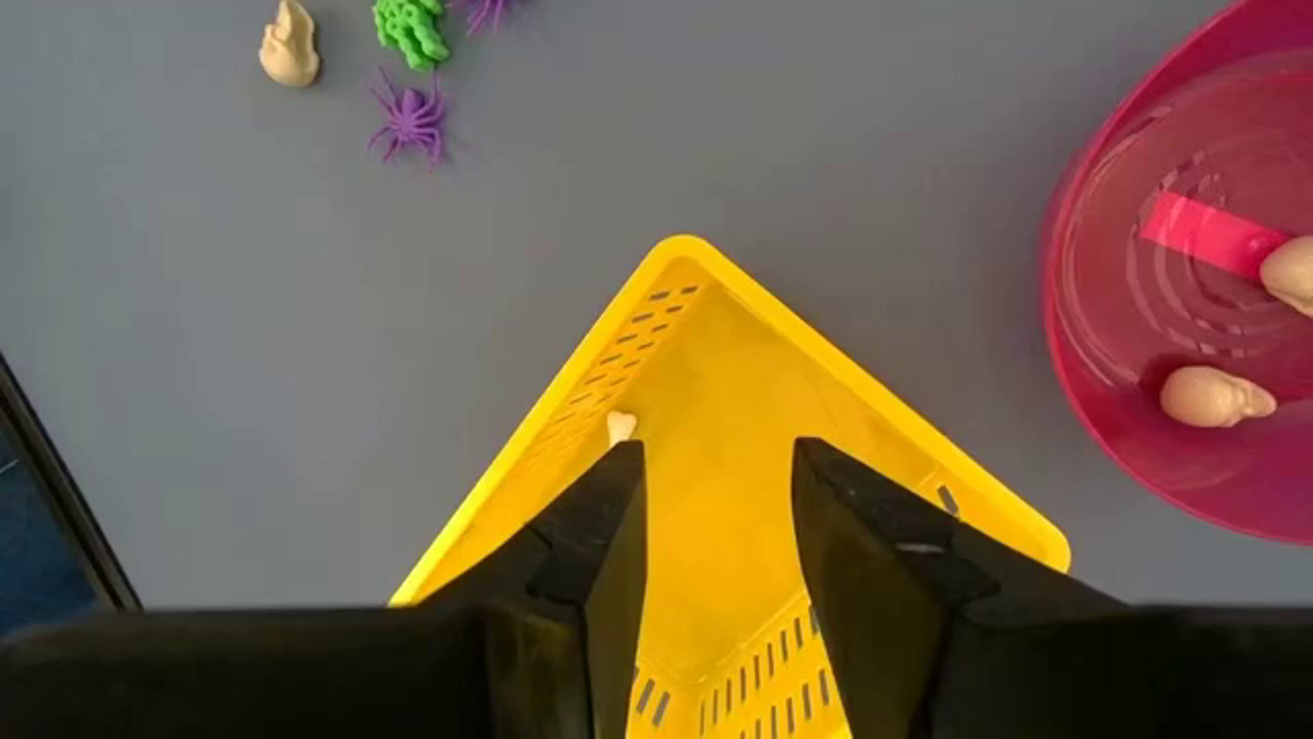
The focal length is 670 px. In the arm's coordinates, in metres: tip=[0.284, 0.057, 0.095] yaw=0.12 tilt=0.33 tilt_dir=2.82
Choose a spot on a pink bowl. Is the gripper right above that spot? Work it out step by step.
Pink bowl: at (1180, 352)
Where the gripper would land: (784, 360)
Error right in the image ≈ 0.102 m
Error up in the image ≈ 0.008 m
Image right, in the arm's axes = (cos(yaw), sin(yaw)) = (cos(0.12), sin(0.12)) = (0.993, 0.120)
Image up, in the arm's axes = (-sin(yaw), cos(yaw)) = (-0.120, 0.993)
Move = error right * image right + error up * image up = 0.102 * (0.993, 0.120) + 0.008 * (-0.120, 0.993) = (0.100, 0.020) m
Goal = tip + move = (0.284, 0.057) + (0.100, 0.020) = (0.384, 0.077) m
Length of the move = sqrt(0.100^2 + 0.020^2) = 0.102 m
Lined up (within 0.02 m)? 0.102 >= 0.02, so no
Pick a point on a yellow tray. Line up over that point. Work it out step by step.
Yellow tray: at (717, 430)
Where the gripper would land: (784, 360)
Error right in the image ≈ -0.020 m
Error up in the image ≈ -0.024 m
Image right, in the arm's axes = (cos(yaw), sin(yaw)) = (cos(0.12), sin(0.12)) = (0.993, 0.120)
Image up, in the arm's axes = (-sin(yaw), cos(yaw)) = (-0.120, 0.993)
Move = error right * image right + error up * image up = -0.020 * (0.993, 0.120) + (-0.024) * (-0.120, 0.993) = (-0.017, -0.026) m
Goal = tip + move = (0.284, 0.057) + (-0.017, -0.026) = (0.267, 0.031) m
Length of the move = sqrt((-0.017)^2 + (-0.026)^2) = 0.031 m
Lined up before the move (within 0.02 m)? 0.031 >= 0.02, so no
